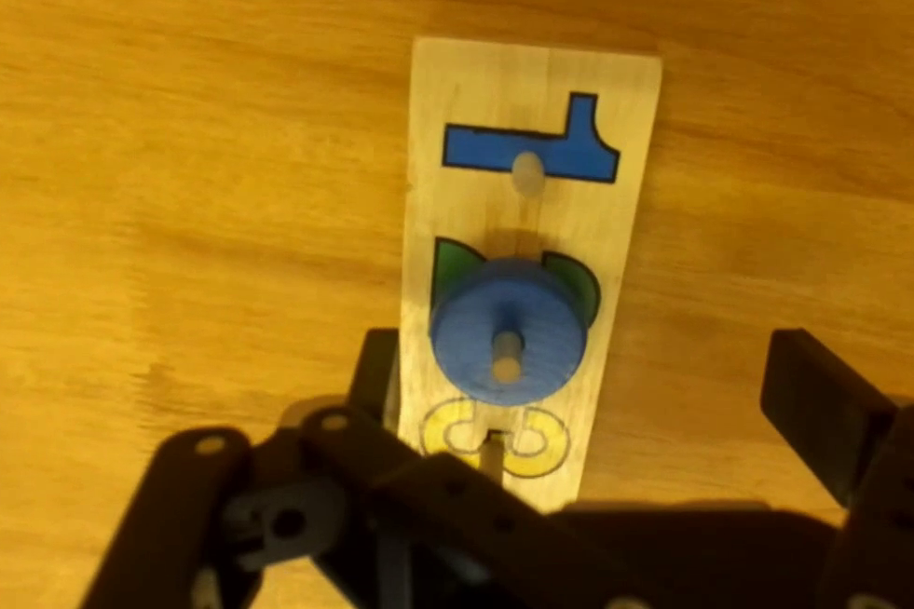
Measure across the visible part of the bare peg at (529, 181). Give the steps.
Real span ≈ 1.1 cm
Edges: (523, 152), (533, 198)
Span in pixels = √((533 - 523)² + (198 - 152)²) = 47 px
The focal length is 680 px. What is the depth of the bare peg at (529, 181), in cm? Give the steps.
Depth = focal length · real span / span in pixels = 680 · 1.1 / 47 = 15.9 cm
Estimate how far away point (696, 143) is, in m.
0.16
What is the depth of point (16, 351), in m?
0.20
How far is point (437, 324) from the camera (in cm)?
16.1
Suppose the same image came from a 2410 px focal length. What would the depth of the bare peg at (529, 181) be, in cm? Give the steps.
Depth = focal length · real span / span in pixels = 2410 · 1.1 / 47 = 56.4 cm
